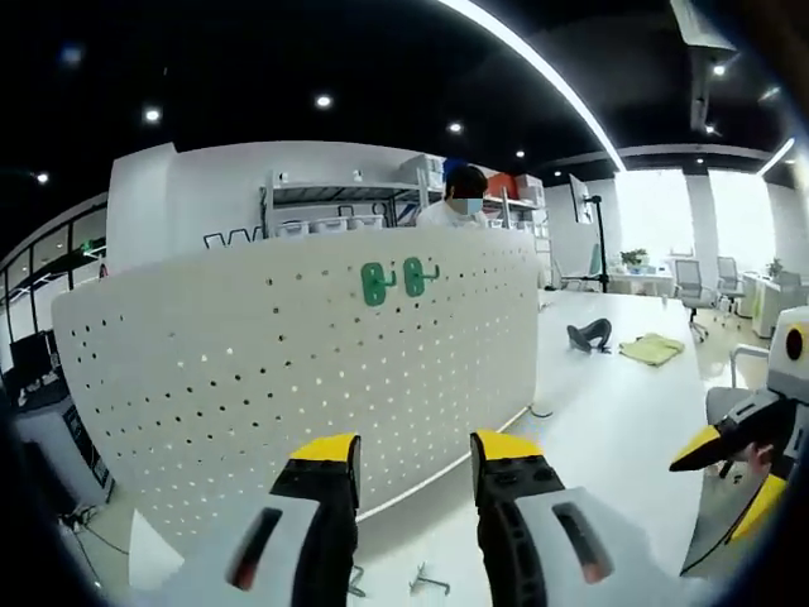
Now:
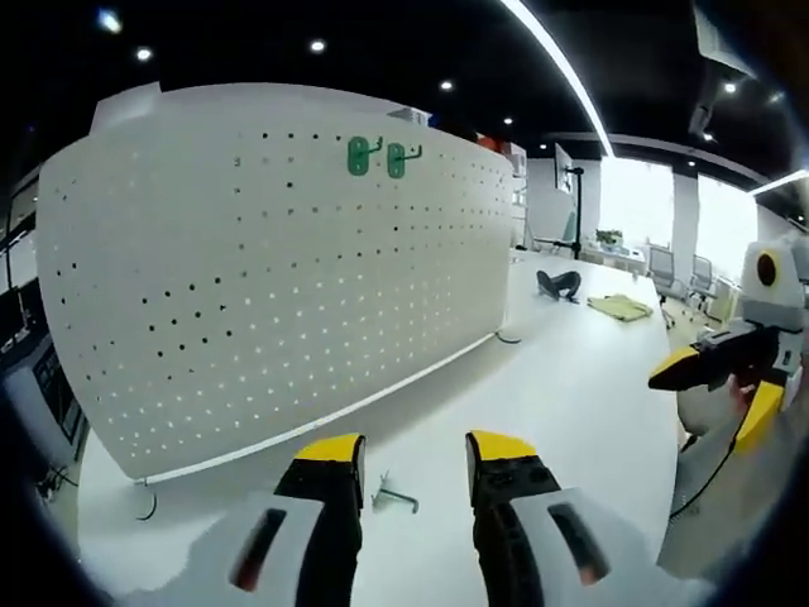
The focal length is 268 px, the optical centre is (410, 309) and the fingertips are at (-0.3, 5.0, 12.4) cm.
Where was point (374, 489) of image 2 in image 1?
[412, 577]
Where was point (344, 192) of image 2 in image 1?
[363, 326]
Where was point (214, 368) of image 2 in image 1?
[243, 454]
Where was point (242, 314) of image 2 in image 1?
[266, 407]
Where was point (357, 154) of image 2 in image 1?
[372, 283]
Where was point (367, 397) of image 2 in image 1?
[404, 490]
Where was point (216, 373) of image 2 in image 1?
[246, 459]
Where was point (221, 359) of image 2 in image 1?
[250, 447]
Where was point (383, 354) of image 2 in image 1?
[416, 443]
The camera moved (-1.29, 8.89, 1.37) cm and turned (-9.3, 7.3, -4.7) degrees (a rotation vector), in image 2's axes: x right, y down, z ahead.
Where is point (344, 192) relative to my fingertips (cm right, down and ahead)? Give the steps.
In image 1: (363, 326)
Lens distortion: too large to triangulate
Depth ~ 25.3 cm
Right of the camera ~ -6.9 cm
Down from the camera ~ -12.1 cm
From the fingertips = (right, down, depth) - fingertips = (-6.9, -12.1, 25.3) - (-0.3, 5.0, 12.4) = (-6.6, -17.1, 12.9) cm
Would closing now pinch that exact spot? no
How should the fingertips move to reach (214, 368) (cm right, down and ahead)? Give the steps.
In image 1: (243, 454)
Lens distortion: too large to triangulate
Depth ~ 20.5 cm
Right of the camera ~ -19.2 cm
Down from the camera ~ 5.8 cm
From the fingertips = (right, down, depth) - fingertips = (-19.2, 5.8, 20.5) - (-0.3, 5.0, 12.4) = (-18.9, 0.8, 8.1) cm
Would closing now pinch that exact spot? no
